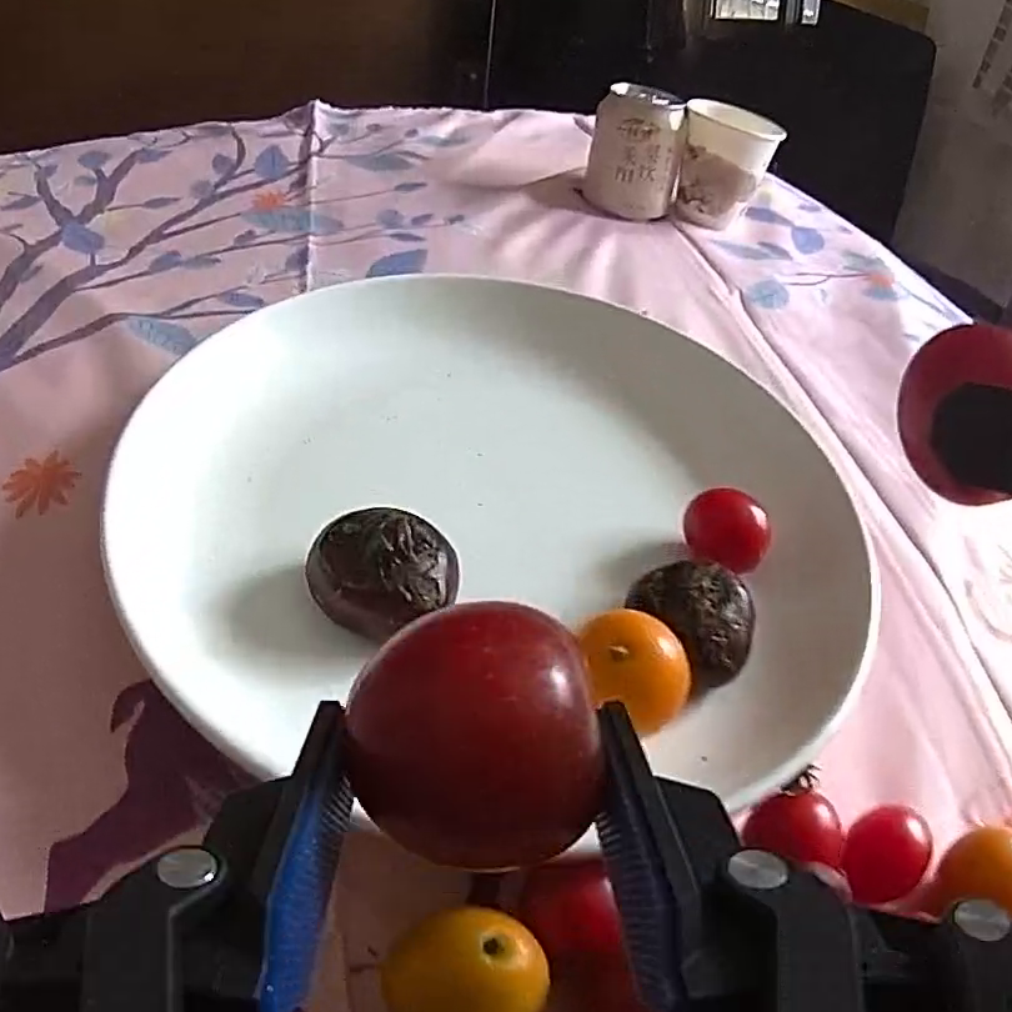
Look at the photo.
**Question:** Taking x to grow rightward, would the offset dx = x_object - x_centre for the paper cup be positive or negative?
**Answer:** positive

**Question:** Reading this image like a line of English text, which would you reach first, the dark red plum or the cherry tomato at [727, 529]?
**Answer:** the dark red plum

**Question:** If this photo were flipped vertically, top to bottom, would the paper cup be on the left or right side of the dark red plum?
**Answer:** right

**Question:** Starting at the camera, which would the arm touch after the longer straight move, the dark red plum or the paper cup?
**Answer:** the paper cup

